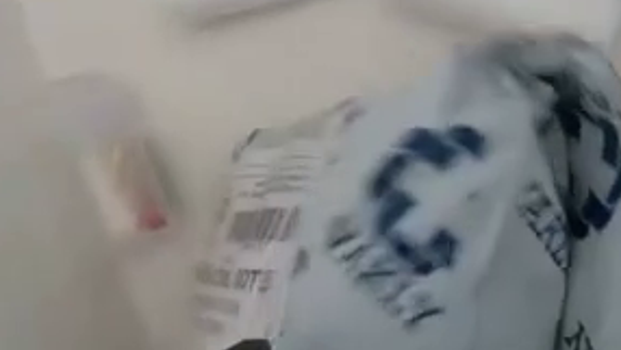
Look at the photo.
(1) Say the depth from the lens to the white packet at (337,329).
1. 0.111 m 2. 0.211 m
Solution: 1
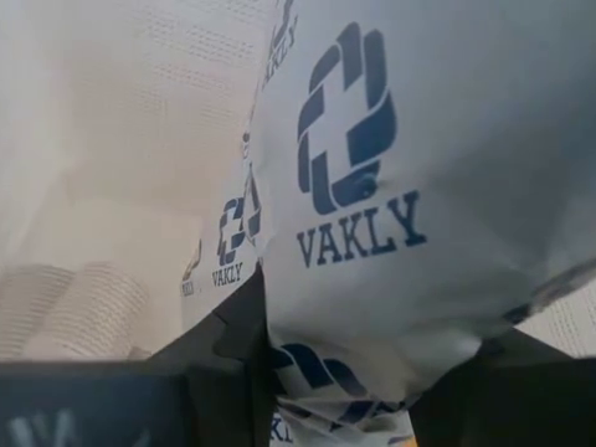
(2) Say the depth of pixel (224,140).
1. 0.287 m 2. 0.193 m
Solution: 1
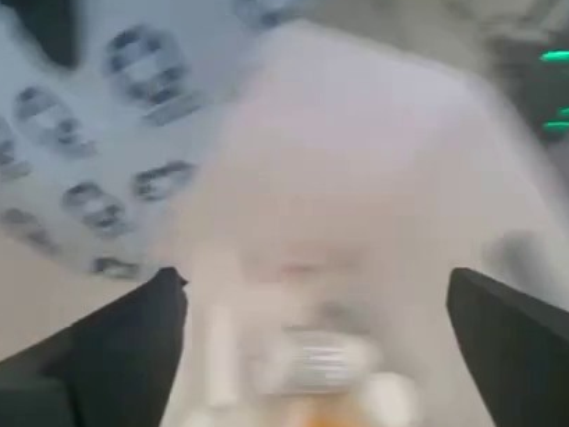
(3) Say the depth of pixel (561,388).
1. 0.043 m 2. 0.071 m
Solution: 2
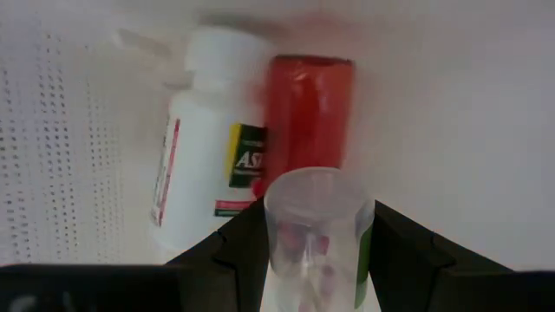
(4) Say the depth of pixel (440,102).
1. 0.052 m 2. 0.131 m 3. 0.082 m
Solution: 2
